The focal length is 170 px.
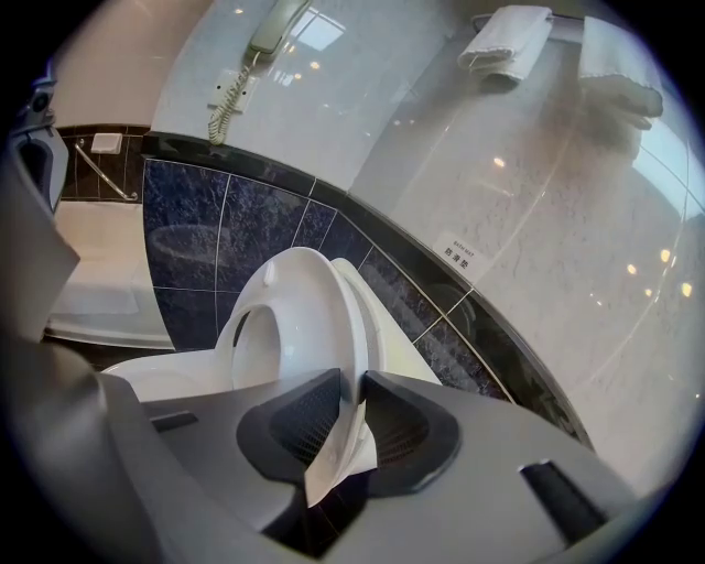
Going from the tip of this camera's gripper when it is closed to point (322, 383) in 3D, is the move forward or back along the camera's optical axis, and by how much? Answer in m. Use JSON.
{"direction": "back", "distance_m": 0.021}

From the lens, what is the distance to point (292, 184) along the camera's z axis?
408mm

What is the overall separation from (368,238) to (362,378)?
368 millimetres

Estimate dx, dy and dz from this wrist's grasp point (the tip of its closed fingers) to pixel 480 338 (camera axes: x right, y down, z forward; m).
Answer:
(0.204, 0.027, 0.107)

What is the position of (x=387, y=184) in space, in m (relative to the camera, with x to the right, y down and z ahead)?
(0.086, -0.259, 0.375)

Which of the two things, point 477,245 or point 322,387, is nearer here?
point 322,387

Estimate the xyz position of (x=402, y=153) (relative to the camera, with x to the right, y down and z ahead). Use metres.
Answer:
(0.124, -0.332, 0.339)

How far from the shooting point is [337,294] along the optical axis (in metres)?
0.123

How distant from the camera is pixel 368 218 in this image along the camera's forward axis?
0.418 meters

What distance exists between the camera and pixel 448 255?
263 mm

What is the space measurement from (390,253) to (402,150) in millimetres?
273

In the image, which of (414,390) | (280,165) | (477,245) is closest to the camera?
(414,390)

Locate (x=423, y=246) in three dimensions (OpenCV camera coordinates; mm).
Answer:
(135, -78, 299)

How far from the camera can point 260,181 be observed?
362 mm

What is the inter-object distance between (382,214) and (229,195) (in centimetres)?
40.4

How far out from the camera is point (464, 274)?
0.797ft

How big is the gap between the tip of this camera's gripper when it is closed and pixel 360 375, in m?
0.014

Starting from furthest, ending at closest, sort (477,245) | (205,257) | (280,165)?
(205,257), (280,165), (477,245)

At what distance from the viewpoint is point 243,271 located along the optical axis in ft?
1.707

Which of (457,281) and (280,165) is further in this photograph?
(280,165)

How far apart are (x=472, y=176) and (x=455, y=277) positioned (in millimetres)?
185

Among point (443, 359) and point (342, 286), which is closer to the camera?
point (342, 286)

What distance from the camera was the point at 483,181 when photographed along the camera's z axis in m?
0.211

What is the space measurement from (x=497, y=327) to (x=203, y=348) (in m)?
1.106

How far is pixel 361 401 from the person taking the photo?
0.101m

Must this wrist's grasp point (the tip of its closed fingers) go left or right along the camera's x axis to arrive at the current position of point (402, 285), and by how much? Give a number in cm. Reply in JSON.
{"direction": "right", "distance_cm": 10.9}

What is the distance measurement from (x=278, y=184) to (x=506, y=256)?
1.736 ft
